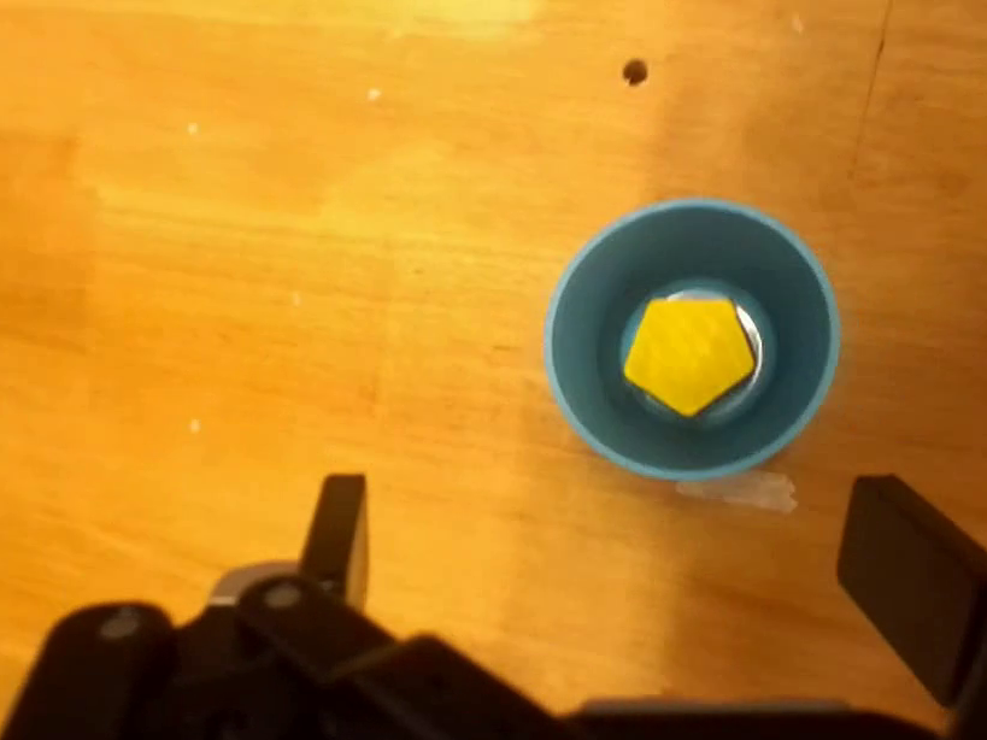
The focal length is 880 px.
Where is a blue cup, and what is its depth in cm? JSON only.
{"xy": [695, 248], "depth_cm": 27.0}
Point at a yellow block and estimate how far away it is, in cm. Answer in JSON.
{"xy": [689, 359], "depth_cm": 29.2}
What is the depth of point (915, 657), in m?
0.138
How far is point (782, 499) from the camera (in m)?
0.309
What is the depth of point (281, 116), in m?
0.369
